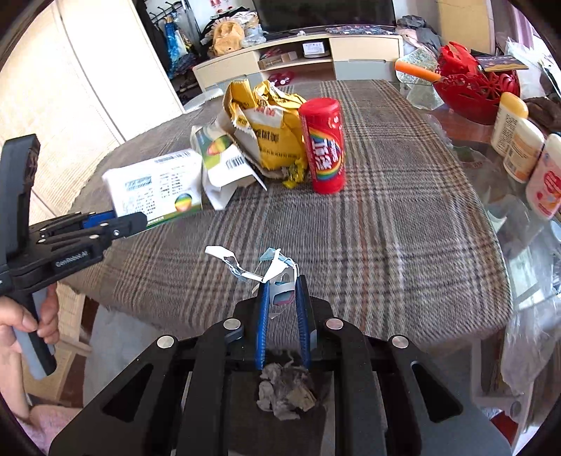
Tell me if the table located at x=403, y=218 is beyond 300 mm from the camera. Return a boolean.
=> false
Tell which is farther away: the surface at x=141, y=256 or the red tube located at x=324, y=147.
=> surface at x=141, y=256
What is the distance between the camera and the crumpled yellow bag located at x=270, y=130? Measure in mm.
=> 187
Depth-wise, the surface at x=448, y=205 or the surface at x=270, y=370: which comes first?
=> surface at x=270, y=370
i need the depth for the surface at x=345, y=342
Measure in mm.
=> 67
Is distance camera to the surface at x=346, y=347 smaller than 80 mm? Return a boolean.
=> true
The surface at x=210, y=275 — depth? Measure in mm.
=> 188
